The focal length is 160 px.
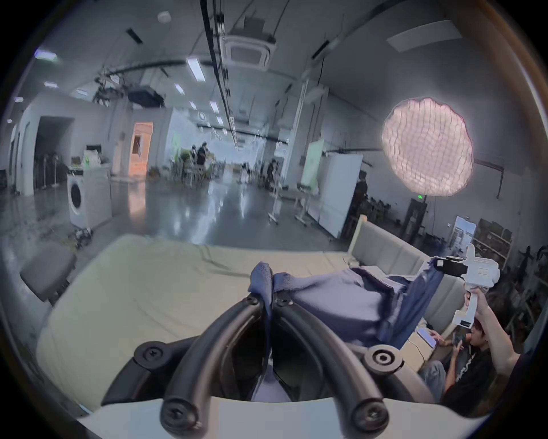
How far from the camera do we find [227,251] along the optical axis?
100.2cm

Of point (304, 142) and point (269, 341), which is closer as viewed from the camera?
point (269, 341)

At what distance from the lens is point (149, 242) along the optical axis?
837 millimetres

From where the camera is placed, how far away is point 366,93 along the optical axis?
4.103m

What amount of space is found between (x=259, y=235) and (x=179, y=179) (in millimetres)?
4575

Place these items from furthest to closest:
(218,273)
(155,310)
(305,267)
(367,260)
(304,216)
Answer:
1. (304,216)
2. (367,260)
3. (305,267)
4. (218,273)
5. (155,310)

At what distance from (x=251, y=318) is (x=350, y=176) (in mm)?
3312

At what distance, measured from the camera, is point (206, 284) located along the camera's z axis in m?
0.681

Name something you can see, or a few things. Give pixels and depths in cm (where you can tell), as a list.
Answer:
- blue cloth (335,309)
- person (462,365)
- white washing machine (86,201)
- pale sheet (142,285): 52.7 cm

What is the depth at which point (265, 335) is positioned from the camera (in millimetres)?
83

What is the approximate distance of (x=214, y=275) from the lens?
758 mm

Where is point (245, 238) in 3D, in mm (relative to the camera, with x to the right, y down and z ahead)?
(-436, 273, 2430)

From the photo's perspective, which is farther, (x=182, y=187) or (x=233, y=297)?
(x=182, y=187)

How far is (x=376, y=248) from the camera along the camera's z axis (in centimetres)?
113.1

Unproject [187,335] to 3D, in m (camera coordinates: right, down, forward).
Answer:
(-0.295, 0.391, 0.409)

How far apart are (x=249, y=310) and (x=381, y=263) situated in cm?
131.9

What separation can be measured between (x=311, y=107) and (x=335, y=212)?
4.658 meters

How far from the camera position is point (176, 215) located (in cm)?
261.7
